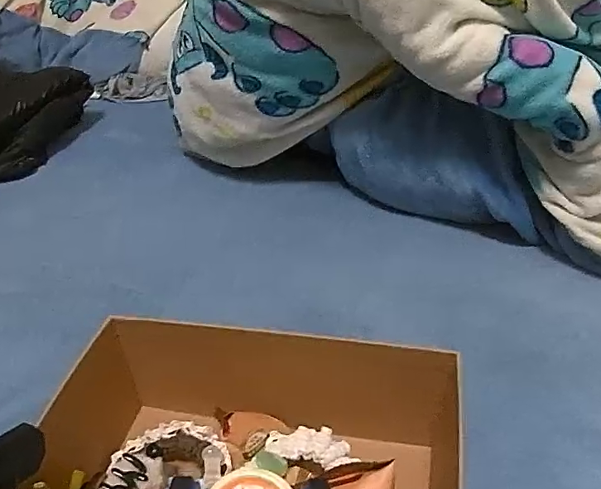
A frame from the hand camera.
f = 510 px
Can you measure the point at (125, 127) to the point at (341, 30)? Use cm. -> 50.1 cm
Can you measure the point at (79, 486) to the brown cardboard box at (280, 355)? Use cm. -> 12.6 cm
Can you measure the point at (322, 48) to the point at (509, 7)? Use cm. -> 17.6 cm
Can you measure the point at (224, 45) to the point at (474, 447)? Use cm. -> 41.8 cm
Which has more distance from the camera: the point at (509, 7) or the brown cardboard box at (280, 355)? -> the point at (509, 7)
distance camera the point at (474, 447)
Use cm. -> 28.5 cm
